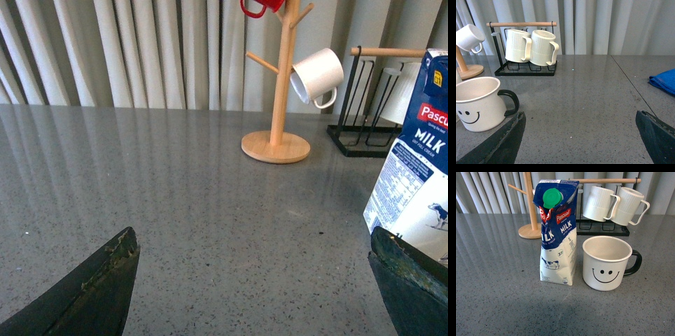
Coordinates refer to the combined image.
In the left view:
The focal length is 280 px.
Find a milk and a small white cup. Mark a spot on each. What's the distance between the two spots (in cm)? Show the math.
Milk: pixel (419, 176), depth ≈ 25.6 cm
Small white cup: pixel (316, 76), depth ≈ 43.6 cm
Difference across the image ≈ 15.7 cm
Depth difference = 43.6 - 25.6 = 18.0 cm
Total distance = √(difference across the image² + depth difference²) = √(15.7² + 18.0²) = 23.9 cm
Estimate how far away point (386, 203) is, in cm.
29.9
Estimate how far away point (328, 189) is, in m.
0.415
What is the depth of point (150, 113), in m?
0.687
